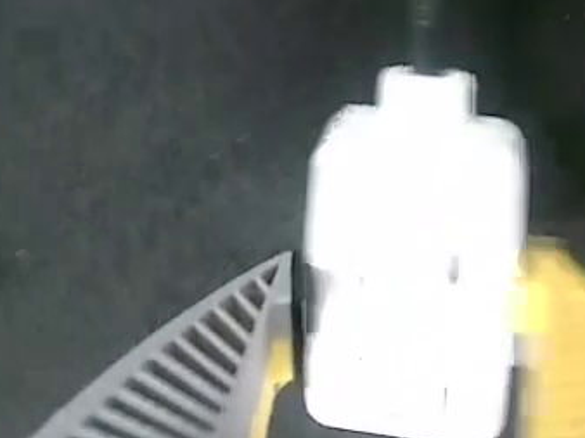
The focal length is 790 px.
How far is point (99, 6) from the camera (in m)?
0.136
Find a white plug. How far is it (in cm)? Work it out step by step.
Position in the image: (417, 182)
Edge pixels: (305, 246), (517, 264)
Size in pixels = sqrt((517 - 305)^2 + (264 - 246)^2) = 213 px
Physical size ≈ 3.2 cm
Distance = focal length * physical size / size in pixels = 790 * 3.2 / 213 = 11.9 cm
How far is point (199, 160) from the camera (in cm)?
14.1
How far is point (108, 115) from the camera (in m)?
0.141
